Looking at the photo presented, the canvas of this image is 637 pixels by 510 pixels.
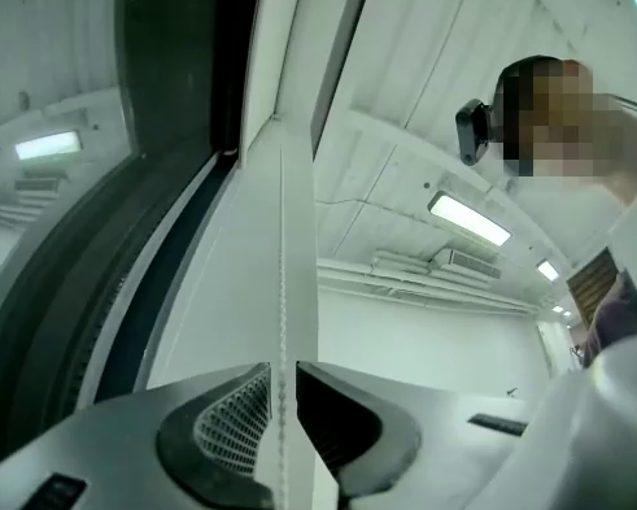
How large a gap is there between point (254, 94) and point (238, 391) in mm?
624

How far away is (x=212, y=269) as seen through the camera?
0.990 ft

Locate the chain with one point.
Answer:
(283,260)

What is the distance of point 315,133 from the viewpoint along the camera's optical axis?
47.37 inches

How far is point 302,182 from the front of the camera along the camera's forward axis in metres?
0.568

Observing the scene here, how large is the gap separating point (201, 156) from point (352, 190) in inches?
62.62

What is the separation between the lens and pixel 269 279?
328 millimetres

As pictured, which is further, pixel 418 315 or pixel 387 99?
pixel 418 315

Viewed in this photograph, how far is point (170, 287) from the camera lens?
0.736ft

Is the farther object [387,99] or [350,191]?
[350,191]

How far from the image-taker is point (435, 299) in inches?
112.86

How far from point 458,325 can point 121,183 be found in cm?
401.6

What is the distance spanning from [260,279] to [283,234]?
0.124 meters

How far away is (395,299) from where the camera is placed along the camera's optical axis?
8.857 feet

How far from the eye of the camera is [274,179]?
536 mm

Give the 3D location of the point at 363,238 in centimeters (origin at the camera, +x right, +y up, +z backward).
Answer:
(52.0, 19.4, -224.5)

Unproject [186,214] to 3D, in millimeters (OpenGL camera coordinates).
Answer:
(-236, 77, -304)

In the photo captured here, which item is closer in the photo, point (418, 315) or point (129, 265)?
point (129, 265)
